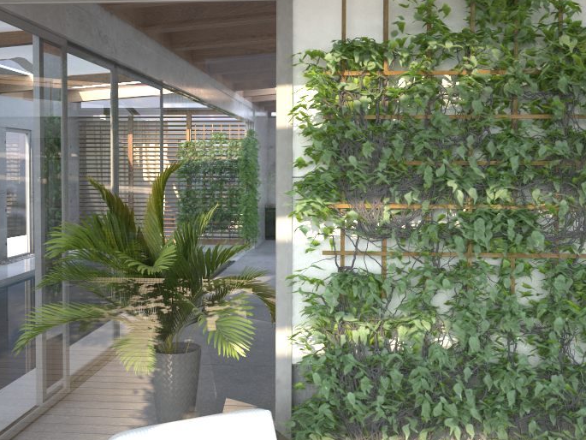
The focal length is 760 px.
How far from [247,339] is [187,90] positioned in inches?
51.1

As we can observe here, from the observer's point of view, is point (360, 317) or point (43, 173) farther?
point (43, 173)

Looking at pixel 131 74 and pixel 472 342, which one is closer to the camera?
pixel 472 342

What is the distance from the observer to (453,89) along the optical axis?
11.6ft

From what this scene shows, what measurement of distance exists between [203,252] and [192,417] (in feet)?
2.79

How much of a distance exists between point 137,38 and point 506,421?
2583 mm

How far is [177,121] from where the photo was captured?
3.82m

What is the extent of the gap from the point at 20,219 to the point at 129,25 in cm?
115

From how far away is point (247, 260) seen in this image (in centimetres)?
384

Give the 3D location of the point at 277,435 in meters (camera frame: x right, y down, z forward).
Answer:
(-0.06, 0.88, 3.12)

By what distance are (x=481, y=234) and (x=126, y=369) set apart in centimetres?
191

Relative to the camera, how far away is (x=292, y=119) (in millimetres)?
3737

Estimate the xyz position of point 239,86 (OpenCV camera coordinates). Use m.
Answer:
(-0.27, -0.67, 3.79)

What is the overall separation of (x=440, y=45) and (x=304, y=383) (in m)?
1.81

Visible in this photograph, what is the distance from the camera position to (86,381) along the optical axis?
395cm

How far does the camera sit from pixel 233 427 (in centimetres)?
297

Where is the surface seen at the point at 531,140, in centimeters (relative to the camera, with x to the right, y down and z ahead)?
(110, -37, 351)

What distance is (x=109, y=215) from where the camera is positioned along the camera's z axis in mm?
3885

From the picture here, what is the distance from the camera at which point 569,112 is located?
351 centimetres

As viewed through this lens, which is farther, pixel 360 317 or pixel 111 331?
pixel 111 331

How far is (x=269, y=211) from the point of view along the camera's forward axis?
3.82 meters
